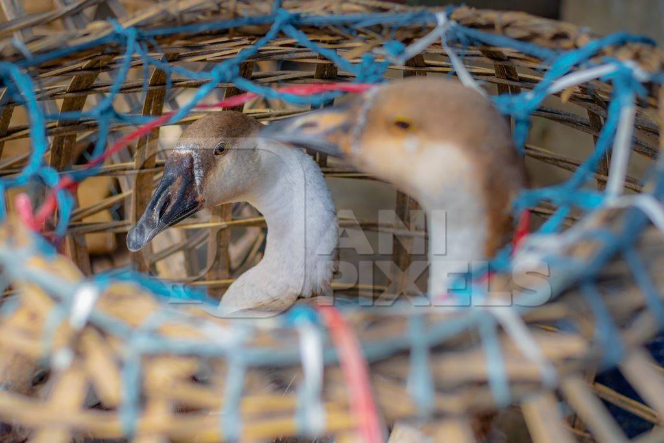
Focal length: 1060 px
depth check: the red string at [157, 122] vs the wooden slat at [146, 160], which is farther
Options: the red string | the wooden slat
the wooden slat
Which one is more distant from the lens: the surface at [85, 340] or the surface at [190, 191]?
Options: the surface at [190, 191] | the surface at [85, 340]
the surface at [190, 191]
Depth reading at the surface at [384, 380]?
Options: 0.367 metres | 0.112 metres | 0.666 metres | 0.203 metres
0.666 metres
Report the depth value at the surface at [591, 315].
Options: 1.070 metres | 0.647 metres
0.647 metres
